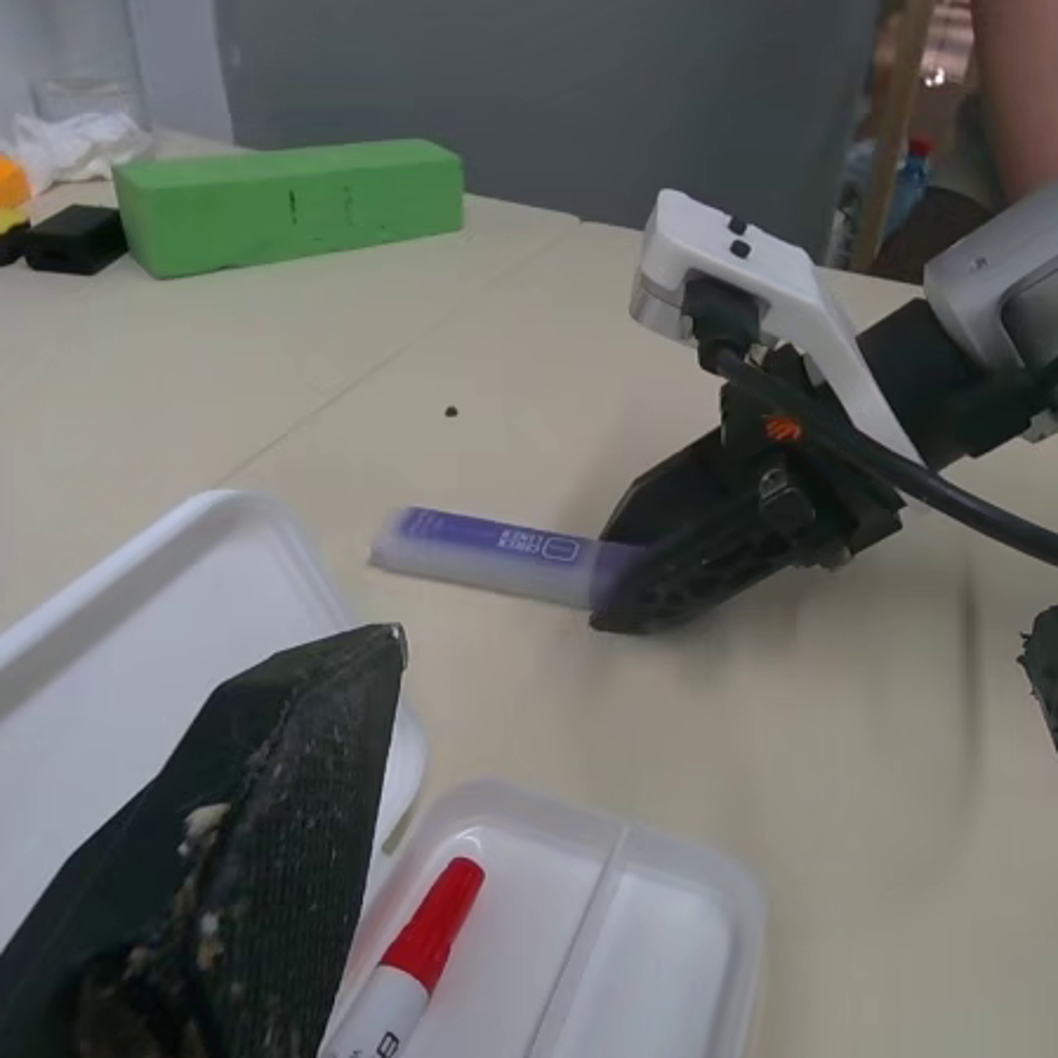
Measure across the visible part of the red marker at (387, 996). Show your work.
Actual size: about 1.4 cm
Opposite edges: (365, 987), (423, 1012)
Size in the image = sqrt((423 - 365)^2 + (1012 - 987)^2) = 63 px
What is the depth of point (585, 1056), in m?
0.200
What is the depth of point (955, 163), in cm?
78.3
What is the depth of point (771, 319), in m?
0.230
